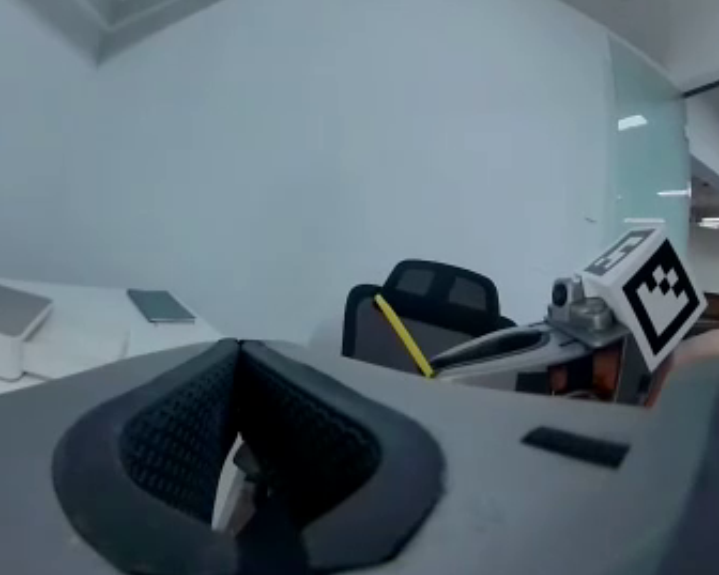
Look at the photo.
Find the distance between the spot at column 114, row 212 and the spot at column 508, row 285. I need it in cm. Roughly is fine.
160

closer to camera: the spot at column 508, row 285 or the spot at column 473, row 293?
spot at column 473, row 293

Please tell me the depth of the spot at column 459, row 13 as seen from the camera. I need it in cm. Roughly is fine.
114

What's the camera depth reading for the spot at column 75, row 169? I need it in cm. Roughly is fine.
86

Does the spot at column 56, row 332 sit beyond the 90 cm mark from the camera?
No.

Tell me the distance between the camera and the spot at column 283, row 154. I need it in cm. Roughly is fine.
106

How far into the scene is the spot at column 114, row 212, counting from the camera? I need it in cm. Roughly is fine.
94

What distance is there between the spot at column 56, row 332 and the spot at column 75, row 169? I need it in cm. Roughly is fine.
83

